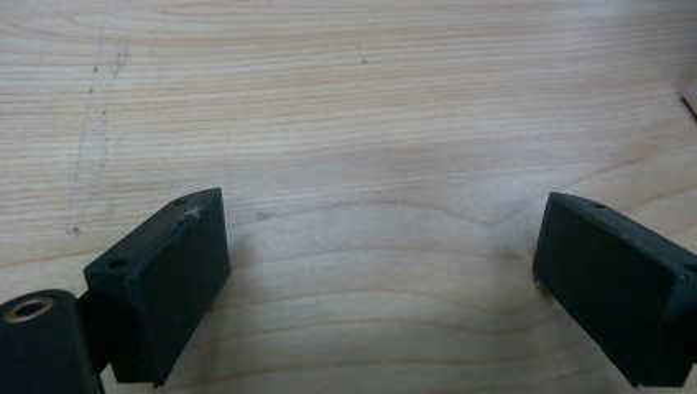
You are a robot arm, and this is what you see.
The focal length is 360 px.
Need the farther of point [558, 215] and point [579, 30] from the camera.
point [579, 30]

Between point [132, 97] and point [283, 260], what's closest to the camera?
point [283, 260]

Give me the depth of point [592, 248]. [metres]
0.072

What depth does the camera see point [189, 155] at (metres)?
0.116

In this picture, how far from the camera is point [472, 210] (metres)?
0.107

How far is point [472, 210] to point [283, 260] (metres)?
0.057

